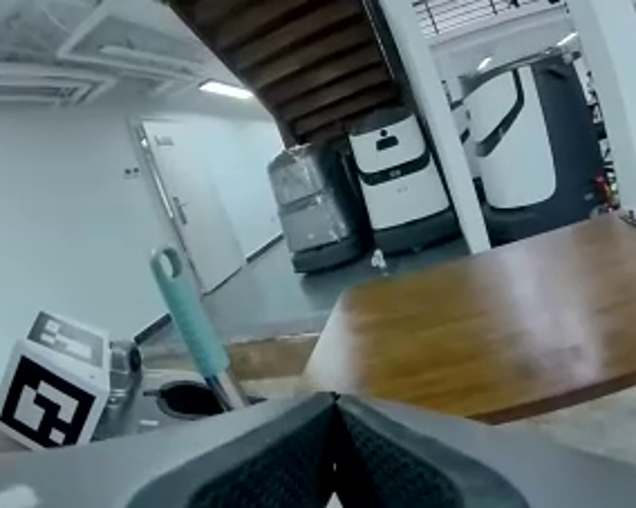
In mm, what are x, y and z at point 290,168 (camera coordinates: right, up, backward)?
(-236, 704, -2740)

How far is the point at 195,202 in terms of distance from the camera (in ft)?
12.687

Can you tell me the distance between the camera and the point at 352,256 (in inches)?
109.90

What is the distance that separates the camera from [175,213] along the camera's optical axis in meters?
3.514

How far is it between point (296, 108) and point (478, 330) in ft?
10.436

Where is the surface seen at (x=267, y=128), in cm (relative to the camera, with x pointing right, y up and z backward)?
(-93.5, 227.3, -587.7)

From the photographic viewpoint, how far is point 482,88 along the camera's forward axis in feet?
5.487

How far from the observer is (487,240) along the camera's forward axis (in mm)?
1677

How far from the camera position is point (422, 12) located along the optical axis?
18.084ft

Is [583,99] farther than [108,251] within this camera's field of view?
No

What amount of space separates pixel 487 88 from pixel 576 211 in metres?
0.876

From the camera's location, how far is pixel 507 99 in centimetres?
159.6

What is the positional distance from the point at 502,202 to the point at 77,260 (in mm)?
3099

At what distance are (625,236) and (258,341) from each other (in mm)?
1912

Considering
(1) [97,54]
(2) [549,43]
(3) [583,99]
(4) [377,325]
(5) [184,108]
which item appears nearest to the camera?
(4) [377,325]

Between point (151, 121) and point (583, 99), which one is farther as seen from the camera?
point (151, 121)

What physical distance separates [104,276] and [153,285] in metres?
0.531

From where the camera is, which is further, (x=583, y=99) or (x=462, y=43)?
(x=462, y=43)

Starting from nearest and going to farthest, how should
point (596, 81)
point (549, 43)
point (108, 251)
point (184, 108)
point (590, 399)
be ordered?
point (590, 399) < point (596, 81) < point (108, 251) < point (184, 108) < point (549, 43)

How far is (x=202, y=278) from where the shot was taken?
3690 mm

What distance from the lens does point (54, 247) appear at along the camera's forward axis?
2256 millimetres

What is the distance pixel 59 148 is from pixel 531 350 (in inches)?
131.24

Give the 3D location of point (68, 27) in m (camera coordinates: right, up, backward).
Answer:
(-1.799, 1.551, -1.797)
